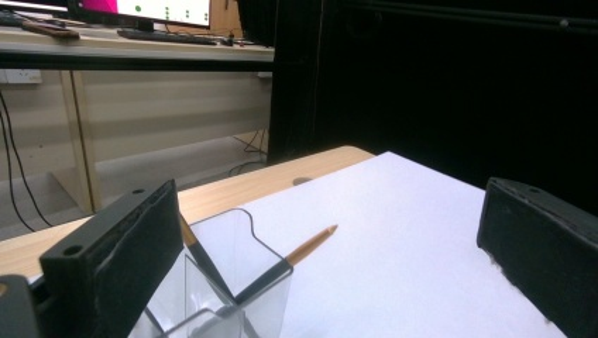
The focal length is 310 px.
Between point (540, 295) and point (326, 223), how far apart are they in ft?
1.089

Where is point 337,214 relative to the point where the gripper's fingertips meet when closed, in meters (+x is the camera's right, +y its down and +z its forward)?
(0.044, 0.056, 0.311)

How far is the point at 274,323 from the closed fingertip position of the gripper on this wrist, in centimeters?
14.0

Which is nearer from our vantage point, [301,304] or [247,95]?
[301,304]

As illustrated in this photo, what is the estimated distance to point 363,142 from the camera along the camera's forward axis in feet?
5.118

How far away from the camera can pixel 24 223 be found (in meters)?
1.166

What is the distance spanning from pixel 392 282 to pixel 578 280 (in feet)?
0.907

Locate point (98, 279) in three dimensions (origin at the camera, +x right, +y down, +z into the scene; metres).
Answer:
(-0.035, 0.019, 0.053)

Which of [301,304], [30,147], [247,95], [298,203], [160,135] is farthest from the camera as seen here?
[247,95]

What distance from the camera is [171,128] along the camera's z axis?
61.37 inches

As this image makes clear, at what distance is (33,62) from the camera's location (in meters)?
0.755

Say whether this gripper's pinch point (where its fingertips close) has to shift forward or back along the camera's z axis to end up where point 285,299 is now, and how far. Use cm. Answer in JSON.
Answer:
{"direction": "forward", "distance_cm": 9.0}

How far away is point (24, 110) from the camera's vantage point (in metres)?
1.073

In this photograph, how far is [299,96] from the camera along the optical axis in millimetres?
1539

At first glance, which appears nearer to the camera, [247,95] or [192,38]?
[192,38]

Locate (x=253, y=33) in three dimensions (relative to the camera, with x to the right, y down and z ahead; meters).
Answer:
(-0.313, -0.923, 2.068)

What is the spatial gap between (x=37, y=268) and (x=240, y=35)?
2.151 m

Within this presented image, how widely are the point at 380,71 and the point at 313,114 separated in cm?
38.8

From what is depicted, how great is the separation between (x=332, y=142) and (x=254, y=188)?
4.095 ft

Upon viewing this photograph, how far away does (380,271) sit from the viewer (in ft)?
1.093

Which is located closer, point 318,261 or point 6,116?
point 318,261

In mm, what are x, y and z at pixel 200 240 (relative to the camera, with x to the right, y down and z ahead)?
(-64, 47, 200)

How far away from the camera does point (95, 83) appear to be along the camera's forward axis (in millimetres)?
1226

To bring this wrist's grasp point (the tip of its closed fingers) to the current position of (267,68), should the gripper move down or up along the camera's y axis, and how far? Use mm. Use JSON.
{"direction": "up", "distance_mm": 439}

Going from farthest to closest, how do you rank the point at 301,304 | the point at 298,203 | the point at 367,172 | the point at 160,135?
1. the point at 160,135
2. the point at 367,172
3. the point at 298,203
4. the point at 301,304

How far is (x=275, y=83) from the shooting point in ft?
4.623
